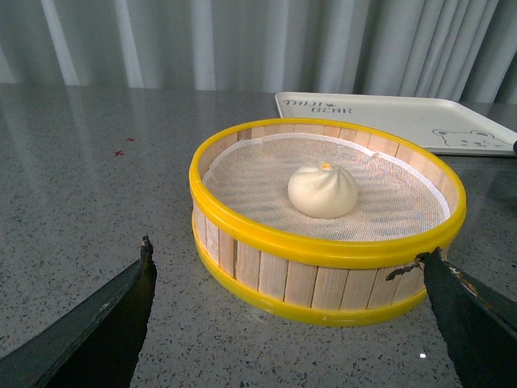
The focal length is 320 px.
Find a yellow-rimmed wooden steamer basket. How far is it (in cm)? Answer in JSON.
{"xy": [323, 280], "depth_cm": 18.7}
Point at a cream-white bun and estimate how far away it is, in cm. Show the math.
Location: (323, 190)
Edges: (287, 190), (358, 190)
Apparent size = 358 - 287 = 71 px
Actual size ≈ 5.8 cm
Distance = focal length × actual size / apparent size = 320 × 5.8 / 71 = 26.1 cm
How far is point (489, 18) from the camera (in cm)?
62.4
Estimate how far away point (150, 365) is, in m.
0.180
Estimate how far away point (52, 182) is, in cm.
35.1
